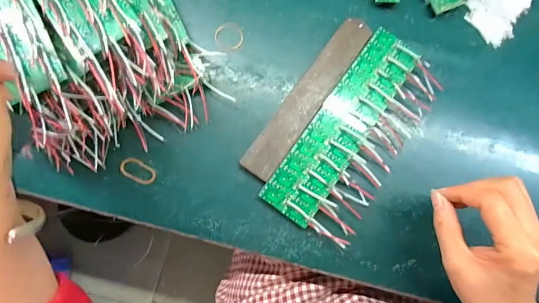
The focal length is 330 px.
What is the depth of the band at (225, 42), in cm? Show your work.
Edge pixels: (213, 36), (244, 36)
Real span ≈ 3.3 cm
Span in pixels = 244 - 213 = 31 px
Depth = focal length * real span / span in pixels = 330 * 3.3 / 31 = 35.1 cm
